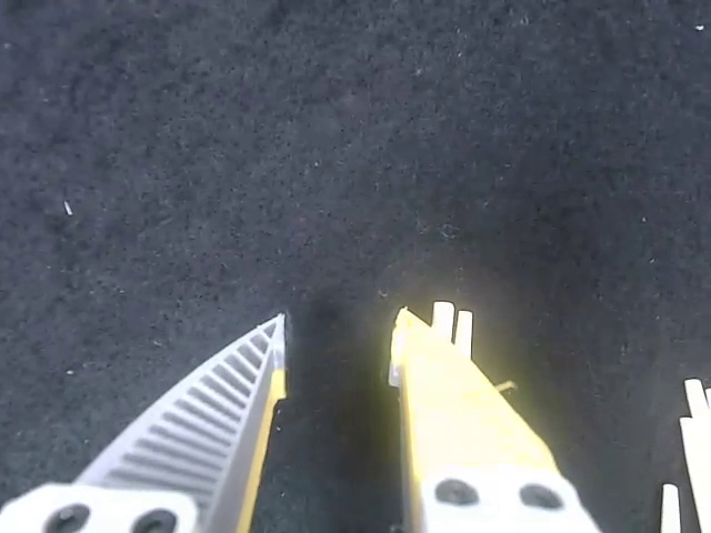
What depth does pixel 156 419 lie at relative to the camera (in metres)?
0.09

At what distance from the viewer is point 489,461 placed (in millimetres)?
80

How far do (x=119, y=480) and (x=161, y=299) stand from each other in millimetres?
60

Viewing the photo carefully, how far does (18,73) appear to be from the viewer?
121 mm

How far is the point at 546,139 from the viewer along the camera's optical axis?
0.14 meters

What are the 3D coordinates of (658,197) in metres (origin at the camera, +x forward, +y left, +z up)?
(0.151, -0.094, 0.019)

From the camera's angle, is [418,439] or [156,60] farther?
[156,60]

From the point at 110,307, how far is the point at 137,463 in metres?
0.06

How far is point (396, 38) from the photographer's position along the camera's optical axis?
13.6 cm

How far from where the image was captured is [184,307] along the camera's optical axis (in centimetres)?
13.2

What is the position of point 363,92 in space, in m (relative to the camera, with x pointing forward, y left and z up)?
(0.135, -0.005, 0.045)

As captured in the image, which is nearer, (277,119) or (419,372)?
(419,372)

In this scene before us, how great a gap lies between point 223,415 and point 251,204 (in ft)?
0.19

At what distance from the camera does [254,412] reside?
97 mm

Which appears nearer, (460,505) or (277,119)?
(460,505)

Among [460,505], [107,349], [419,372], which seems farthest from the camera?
[107,349]

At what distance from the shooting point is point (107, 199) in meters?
0.13

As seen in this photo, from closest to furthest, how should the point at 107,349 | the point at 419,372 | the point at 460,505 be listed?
the point at 460,505 < the point at 419,372 < the point at 107,349

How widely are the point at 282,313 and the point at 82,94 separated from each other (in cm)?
7.3

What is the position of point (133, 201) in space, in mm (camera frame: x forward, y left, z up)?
(128, 53, 15)

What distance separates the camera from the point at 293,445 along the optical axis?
5.47 inches

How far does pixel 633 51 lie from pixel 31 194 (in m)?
0.17

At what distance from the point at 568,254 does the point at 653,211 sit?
3.0cm
